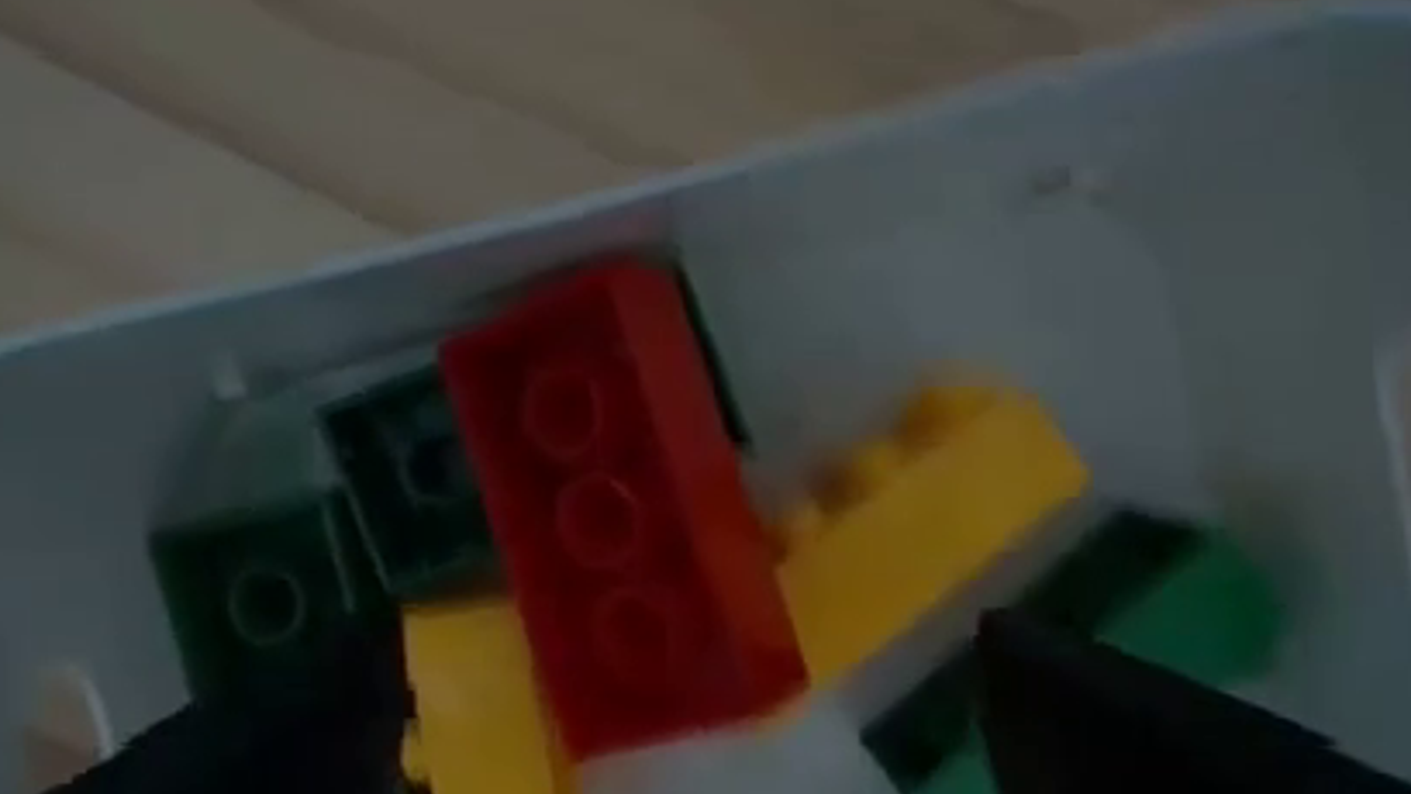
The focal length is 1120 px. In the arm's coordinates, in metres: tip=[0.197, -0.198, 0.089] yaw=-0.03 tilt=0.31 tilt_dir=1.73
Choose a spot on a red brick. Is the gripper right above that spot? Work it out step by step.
Red brick: pixel (619, 509)
Where the gripper would land: (688, 579)
Offset right in the image: about -0.009 m
Offset up in the image: about 0.010 m
Image right, in the arm's axes = (cos(yaw), sin(yaw)) = (cos(-0.03), sin(-0.03)) = (1.000, -0.030)
Image up, in the arm's axes = (-sin(yaw), cos(yaw)) = (0.030, 1.000)
Move = offset right * image right + offset up * image up = -0.009 * (1.000, -0.030) + 0.010 * (0.030, 1.000) = (-0.009, 0.010) m
Goal = tip + move = (0.197, -0.198) + (-0.009, 0.010) = (0.188, -0.188) m
Distance to move = sqrt((-0.009)^2 + 0.010^2) = 0.013 m
Lined up (within 0.02 m)? 0.013 < 0.02, so yes
